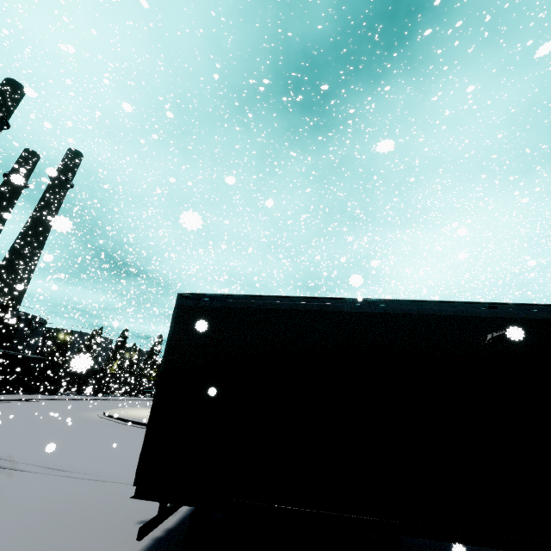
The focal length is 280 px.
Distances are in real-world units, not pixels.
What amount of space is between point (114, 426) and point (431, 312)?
20.6 m

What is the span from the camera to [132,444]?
1259cm

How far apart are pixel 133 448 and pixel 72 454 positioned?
230 cm

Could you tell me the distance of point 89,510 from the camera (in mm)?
5098

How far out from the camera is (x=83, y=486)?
246 inches

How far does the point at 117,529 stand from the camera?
4520 mm

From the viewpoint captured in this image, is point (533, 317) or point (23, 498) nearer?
point (533, 317)

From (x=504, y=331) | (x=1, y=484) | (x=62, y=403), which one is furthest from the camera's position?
(x=62, y=403)

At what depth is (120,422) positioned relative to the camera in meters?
19.4

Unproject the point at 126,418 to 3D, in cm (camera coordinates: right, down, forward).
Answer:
(-1065, 1022, 1964)

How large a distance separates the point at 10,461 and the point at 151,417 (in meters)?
7.38

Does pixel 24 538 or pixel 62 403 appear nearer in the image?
pixel 24 538

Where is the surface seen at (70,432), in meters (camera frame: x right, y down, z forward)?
(-10.60, 8.11, 14.23)

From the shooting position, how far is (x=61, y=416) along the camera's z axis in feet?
67.5

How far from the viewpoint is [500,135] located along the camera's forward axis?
12781mm

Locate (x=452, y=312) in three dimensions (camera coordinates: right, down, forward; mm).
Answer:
(2626, 556, 4090)

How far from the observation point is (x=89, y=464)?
898cm

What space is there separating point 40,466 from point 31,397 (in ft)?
115

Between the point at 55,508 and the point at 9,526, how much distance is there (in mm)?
838

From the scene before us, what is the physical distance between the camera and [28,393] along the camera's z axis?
36688 millimetres

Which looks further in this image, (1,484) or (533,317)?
(1,484)

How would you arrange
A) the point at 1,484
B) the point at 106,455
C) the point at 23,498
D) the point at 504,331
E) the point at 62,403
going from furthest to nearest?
the point at 62,403
the point at 106,455
the point at 1,484
the point at 23,498
the point at 504,331

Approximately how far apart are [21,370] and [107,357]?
143 ft
